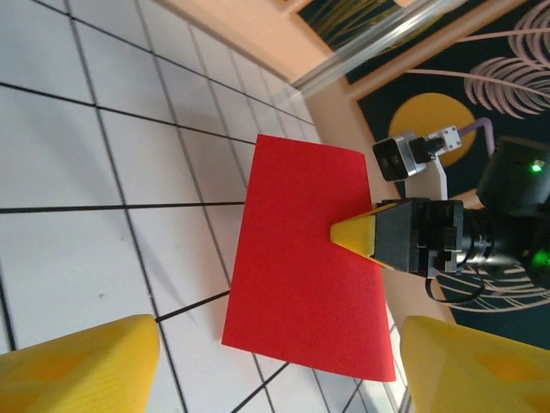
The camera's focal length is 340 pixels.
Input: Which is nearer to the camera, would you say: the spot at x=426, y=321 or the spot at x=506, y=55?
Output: The spot at x=426, y=321.
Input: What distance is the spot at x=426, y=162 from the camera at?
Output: 30.5 cm.
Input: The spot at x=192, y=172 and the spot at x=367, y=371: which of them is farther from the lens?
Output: The spot at x=192, y=172.
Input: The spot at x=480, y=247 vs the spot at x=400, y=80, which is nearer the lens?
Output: The spot at x=480, y=247.
